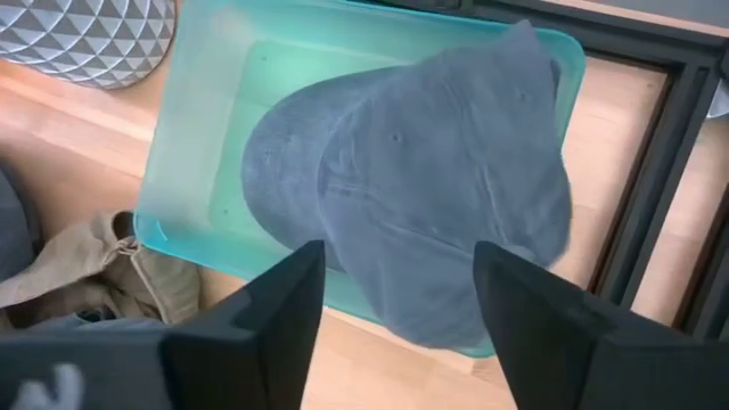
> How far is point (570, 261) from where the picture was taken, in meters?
0.245 meters, roughly.
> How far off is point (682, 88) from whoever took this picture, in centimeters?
Somewhere near 22.1 centimeters.
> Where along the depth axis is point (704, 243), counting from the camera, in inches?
I'd estimate 8.9 inches.
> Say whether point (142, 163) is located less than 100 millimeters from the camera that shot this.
no
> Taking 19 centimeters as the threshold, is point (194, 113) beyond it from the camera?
yes
